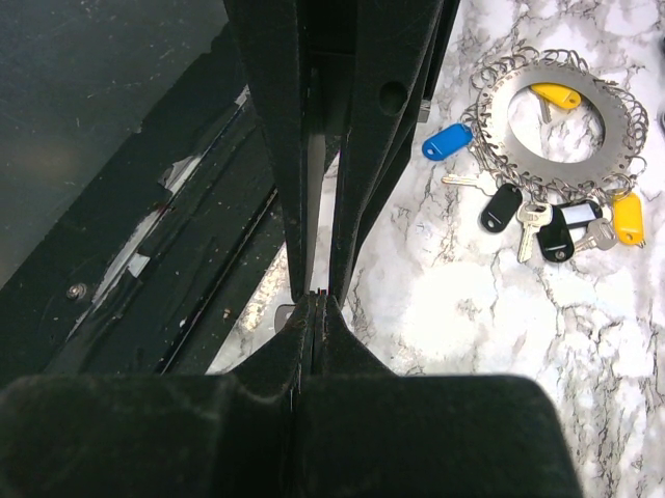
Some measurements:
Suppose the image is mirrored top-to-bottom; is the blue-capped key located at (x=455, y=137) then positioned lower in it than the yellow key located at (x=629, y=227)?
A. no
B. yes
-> B
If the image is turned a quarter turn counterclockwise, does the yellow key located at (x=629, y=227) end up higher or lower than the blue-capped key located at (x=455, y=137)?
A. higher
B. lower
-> A
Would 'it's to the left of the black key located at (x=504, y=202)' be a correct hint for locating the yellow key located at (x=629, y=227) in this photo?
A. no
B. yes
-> A
